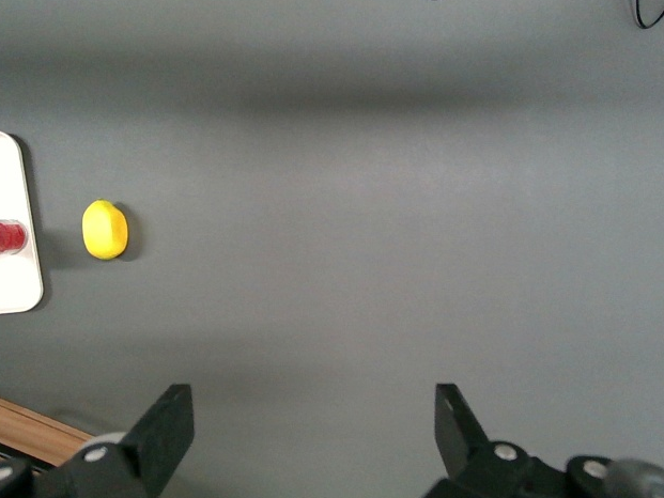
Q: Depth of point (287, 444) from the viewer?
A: ~0.632 m
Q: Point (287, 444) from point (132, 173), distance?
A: ~0.444 m
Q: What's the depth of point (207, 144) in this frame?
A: ~0.575 m
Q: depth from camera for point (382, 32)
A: ~0.554 m
